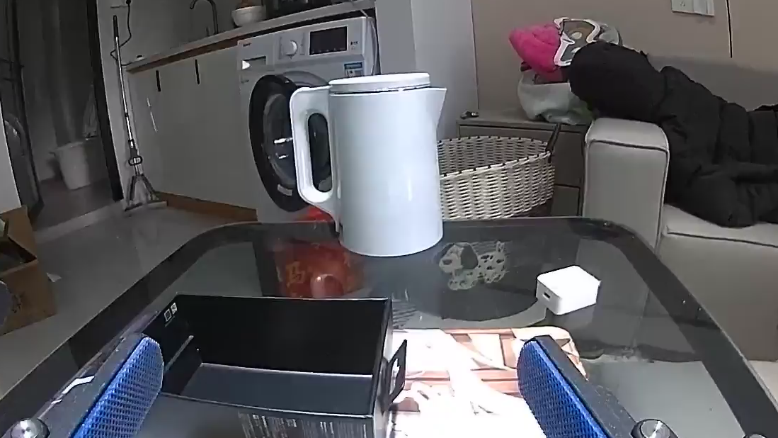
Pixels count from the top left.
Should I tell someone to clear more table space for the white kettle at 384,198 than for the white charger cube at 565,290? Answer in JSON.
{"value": "yes"}
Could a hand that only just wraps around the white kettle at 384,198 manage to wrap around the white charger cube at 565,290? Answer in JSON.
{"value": "yes"}
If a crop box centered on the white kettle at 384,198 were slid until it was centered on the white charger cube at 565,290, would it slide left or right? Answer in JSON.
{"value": "right"}
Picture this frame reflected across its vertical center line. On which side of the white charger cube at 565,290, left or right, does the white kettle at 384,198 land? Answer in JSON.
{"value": "right"}
